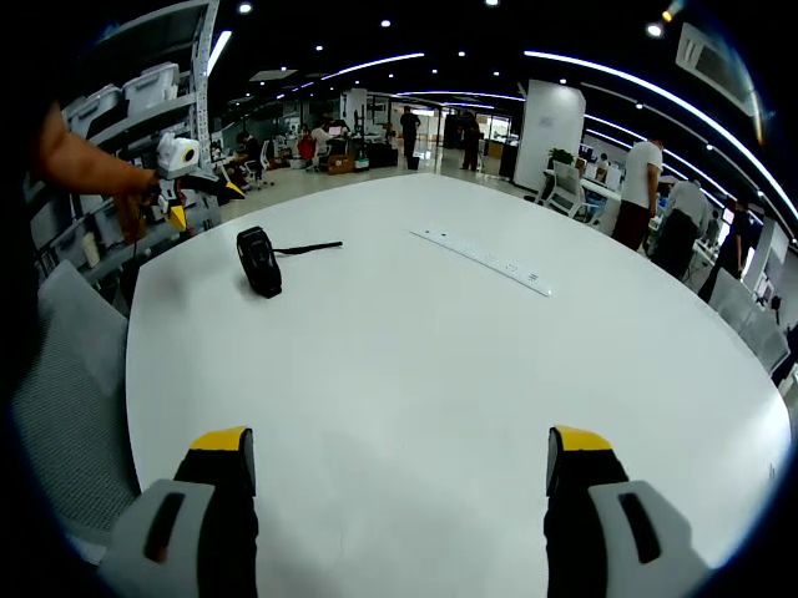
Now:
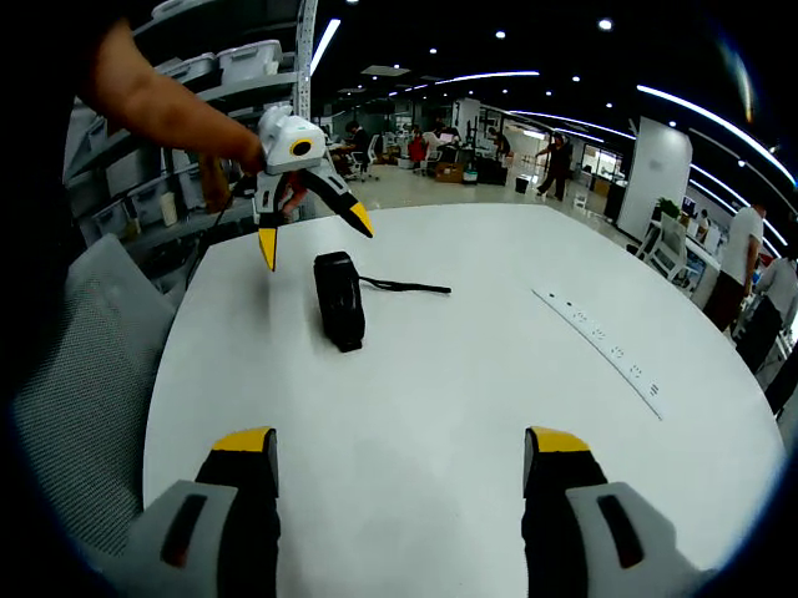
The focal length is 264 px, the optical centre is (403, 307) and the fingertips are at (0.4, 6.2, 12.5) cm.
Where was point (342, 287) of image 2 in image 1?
[260, 248]
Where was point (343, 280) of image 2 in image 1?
[260, 244]
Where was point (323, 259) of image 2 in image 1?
[243, 234]
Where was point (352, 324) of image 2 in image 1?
[271, 276]
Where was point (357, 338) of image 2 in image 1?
[278, 285]
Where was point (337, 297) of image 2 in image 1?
[257, 255]
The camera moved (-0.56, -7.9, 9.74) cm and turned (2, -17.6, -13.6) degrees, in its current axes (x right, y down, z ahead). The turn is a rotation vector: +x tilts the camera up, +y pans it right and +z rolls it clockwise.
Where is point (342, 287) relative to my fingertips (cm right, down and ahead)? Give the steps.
In image 1: (260, 248)
Lens distortion: too large to triangulate
Estimated depth ≈ 26.3 cm
Right of the camera ≈ -6.2 cm
Down from the camera ≈ -2.1 cm
Offset = (right, down, depth) - fingertips = (-6.2, -2.1, 26.3) - (0.4, 6.2, 12.5) = (-6.6, -8.3, 13.8) cm
Between the fingers? no
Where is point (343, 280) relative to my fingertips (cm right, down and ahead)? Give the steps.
In image 1: (260, 244)
Lens distortion: too large to triangulate
Estimated depth ≈ 26.2 cm
Right of the camera = (x - centre x) * depth / focal length = (343 - 403) * 26.2 / 264 = -6.0 cm
Down from the camera = (y - centre y) * depth / focal length = (280 - 307) * 26.2 / 264 = -2.7 cm
Offset = (right, down, depth) - fingertips = (-6.0, -2.7, 26.2) - (0.4, 6.2, 12.5) = (-6.4, -8.9, 13.7) cm
Between the fingers? no
